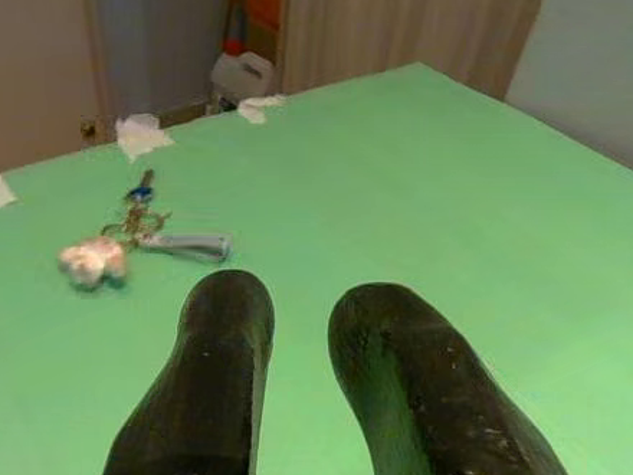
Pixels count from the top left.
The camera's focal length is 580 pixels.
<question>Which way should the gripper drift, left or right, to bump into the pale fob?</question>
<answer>left</answer>
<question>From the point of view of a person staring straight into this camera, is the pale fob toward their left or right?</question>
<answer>right</answer>
